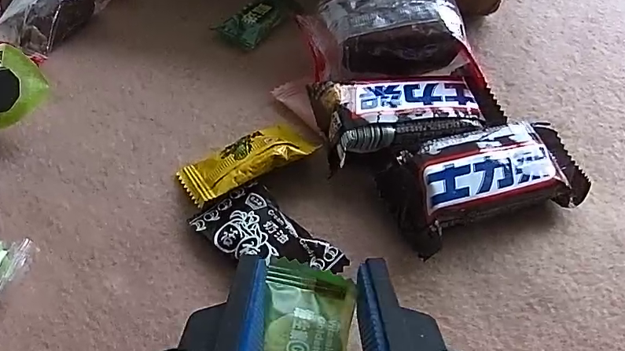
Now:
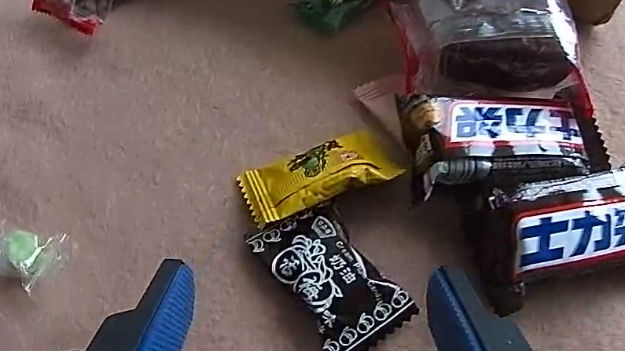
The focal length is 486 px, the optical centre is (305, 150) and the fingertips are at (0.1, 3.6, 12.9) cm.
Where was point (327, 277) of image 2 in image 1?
[263, 241]
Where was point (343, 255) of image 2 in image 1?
[275, 221]
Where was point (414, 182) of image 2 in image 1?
[330, 154]
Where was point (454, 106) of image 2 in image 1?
[357, 87]
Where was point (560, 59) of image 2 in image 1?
[447, 38]
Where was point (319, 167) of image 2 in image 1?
[246, 151]
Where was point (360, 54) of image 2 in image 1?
[276, 64]
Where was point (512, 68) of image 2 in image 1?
[407, 53]
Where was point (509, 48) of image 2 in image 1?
[401, 35]
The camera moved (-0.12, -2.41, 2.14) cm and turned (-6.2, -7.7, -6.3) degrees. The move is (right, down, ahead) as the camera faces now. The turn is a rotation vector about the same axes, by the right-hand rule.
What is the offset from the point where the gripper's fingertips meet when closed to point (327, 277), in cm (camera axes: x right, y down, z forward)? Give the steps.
In image 1: (263, 241)
Lens distortion: small
With the camera's turn undone = (263, 241) rotated by (6.2, 7.7, 6.3) degrees = (322, 186)
Parallax in y = 186 - 277 = -91 px
Pixels from centre = 186 - 150 = 36 px
Depth = (focal length · move down - pixels from centre · move ahead) / parallax = (486 · (-2.41) - 36 · 2.14) / (-91) = (-1171.26 - 77.04) / (-91) = -1248.3 / (-91) = 13.7 cm
Right of the camera = (x - centre x) · depth / focal length = (327 - 305) · 13.7 / 486 = 0.6 cm
Down from the camera = (y - centre y) · depth / focal length = (277 - 150) · 13.7 / 486 = 3.6 cm
Offset = (right, down, depth) - fingertips = (0.6, 3.6, 13.7) - (0.1, 3.6, 12.9) = (0.5, 0.0, 0.8) cm
Between the fingers? maybe
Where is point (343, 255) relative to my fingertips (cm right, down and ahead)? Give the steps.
In image 1: (275, 221)
Lens distortion: small
With the camera's turn undone = (275, 221) rotated by (6.2, 7.7, 6.3) degrees = (336, 168)
Parallax in y = 168 - 255 = -87 px
Pixels from centre = 168 - 150 = 18 px
Depth = (focal length · move down - pixels from centre · move ahead) / parallax = (486 · (-2.41) - 18 · 2.14) / (-87) = (-1171.26 - 38.52) / (-87) = -1209.78 / (-87) = 13.9 cm
Right of the camera = (x - centre x) · depth / focal length = (343 - 305) · 13.9 / 486 = 1.1 cm
Down from the camera = (y - centre y) · depth / focal length = (255 - 150) · 13.9 / 486 = 3.0 cm
Offset = (right, down, depth) - fingertips = (1.1, 3.0, 13.9) - (0.1, 3.6, 12.9) = (1.0, -0.6, 1.0) cm
Between the fingers? maybe
